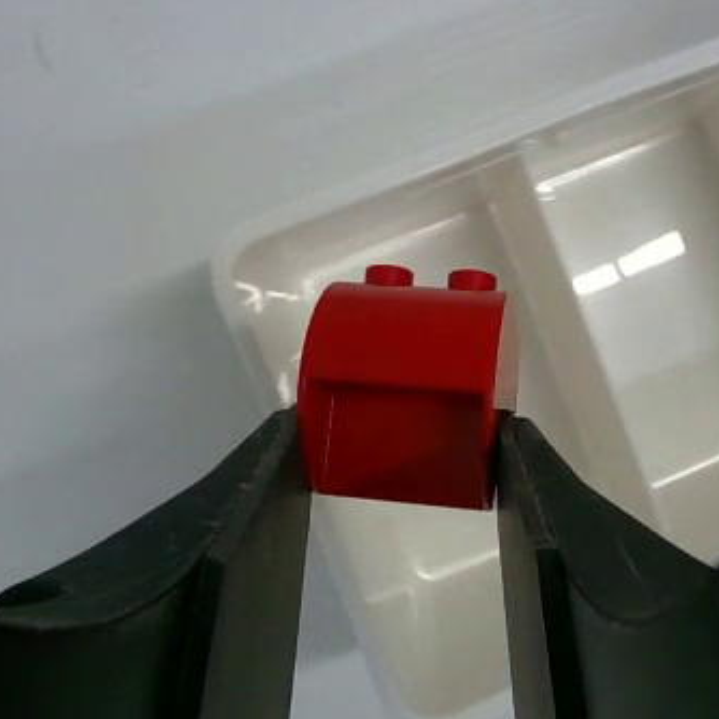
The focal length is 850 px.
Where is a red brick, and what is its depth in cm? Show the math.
Pixel: (403, 377)
Endpoints: (298, 378), (495, 392)
Apparent size = sqrt((495 - 298)**2 + (392 - 378)**2) = 197 px
Actual size ~ 3.2 cm
Depth = focal length * actual size / apparent size = 850 * 3.2 / 197 = 13.8 cm
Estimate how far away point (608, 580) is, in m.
0.074
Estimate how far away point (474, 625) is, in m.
0.251
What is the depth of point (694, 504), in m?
0.292
